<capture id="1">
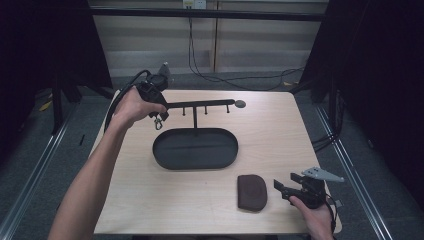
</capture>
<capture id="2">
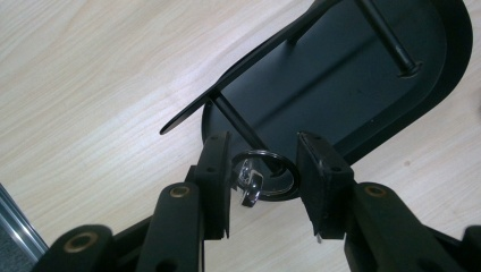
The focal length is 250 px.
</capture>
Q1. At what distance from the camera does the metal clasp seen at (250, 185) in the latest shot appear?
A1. 98 mm

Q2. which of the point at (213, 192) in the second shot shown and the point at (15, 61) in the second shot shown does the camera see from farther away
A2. the point at (15, 61) in the second shot shown

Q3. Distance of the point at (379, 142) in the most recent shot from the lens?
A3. 274 mm

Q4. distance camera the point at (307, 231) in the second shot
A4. 287 mm

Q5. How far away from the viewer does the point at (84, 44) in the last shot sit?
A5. 267 mm

